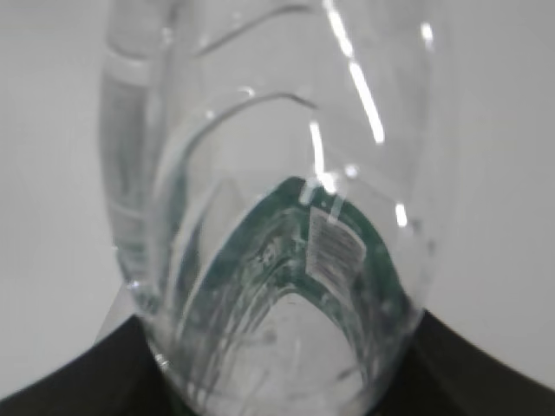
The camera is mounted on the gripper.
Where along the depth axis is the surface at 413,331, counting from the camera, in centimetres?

8.3 centimetres.

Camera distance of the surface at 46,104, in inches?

16.2 inches.

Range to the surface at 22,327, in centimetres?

45.7 centimetres.

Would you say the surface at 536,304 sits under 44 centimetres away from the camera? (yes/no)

Yes.

